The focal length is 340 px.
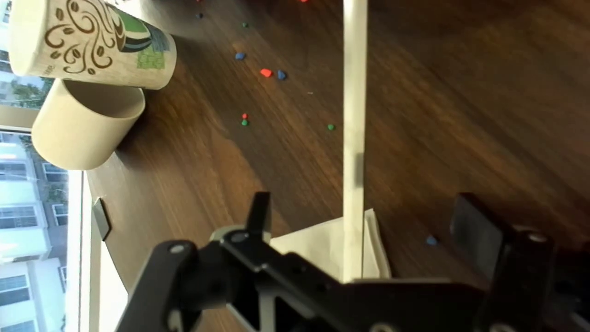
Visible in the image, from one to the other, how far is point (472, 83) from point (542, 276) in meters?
0.109

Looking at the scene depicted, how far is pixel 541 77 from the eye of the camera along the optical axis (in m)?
0.152

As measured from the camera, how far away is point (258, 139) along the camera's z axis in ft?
0.848

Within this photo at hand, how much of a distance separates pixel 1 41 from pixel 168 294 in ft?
6.718

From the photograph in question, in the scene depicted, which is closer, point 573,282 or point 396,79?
point 573,282

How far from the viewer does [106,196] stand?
410 millimetres

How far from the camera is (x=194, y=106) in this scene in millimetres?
310

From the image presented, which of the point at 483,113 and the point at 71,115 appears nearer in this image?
the point at 483,113

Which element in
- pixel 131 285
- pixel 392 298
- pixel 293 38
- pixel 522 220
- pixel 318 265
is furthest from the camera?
pixel 131 285

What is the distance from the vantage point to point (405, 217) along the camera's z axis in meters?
0.187

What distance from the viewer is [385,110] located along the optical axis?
19.6 centimetres

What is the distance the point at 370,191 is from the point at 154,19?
0.305m

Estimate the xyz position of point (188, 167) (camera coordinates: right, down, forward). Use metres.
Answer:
(-0.100, 0.000, 0.311)

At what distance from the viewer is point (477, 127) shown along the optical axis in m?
0.167

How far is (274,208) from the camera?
0.804 ft

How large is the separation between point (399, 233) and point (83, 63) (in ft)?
0.884

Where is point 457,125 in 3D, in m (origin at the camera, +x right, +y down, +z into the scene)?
(0.082, -0.021, 0.173)

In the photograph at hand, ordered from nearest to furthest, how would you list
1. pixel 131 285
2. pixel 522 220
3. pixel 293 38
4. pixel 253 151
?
pixel 522 220
pixel 293 38
pixel 253 151
pixel 131 285

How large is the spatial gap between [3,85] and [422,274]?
8.779 feet

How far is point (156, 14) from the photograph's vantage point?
0.359 metres

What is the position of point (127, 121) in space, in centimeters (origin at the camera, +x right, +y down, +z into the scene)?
(-16.9, -4.5, 33.7)

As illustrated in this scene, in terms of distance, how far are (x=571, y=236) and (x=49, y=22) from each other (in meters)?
0.333

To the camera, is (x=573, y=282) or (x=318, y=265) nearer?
(x=573, y=282)
